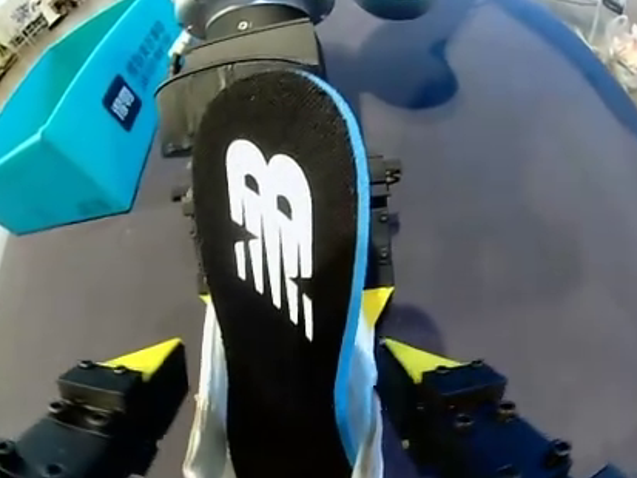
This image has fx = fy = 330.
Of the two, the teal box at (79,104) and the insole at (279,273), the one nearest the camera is the insole.
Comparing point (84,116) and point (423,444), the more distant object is point (84,116).
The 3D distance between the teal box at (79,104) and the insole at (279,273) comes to 300 millimeters.
